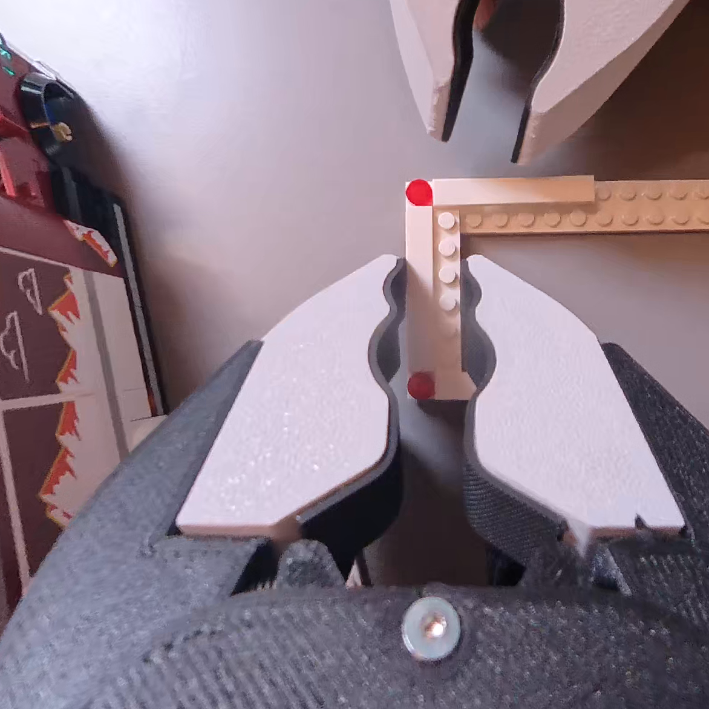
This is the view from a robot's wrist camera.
pixel (21, 28) range from camera (m): 0.166
pixel (472, 80) ↔ pixel (298, 66) distance (m): 0.057
sensor-to-pixel (315, 257) distance (m): 0.153
3D distance between pixel (21, 28) and pixel (212, 294) (m): 0.109
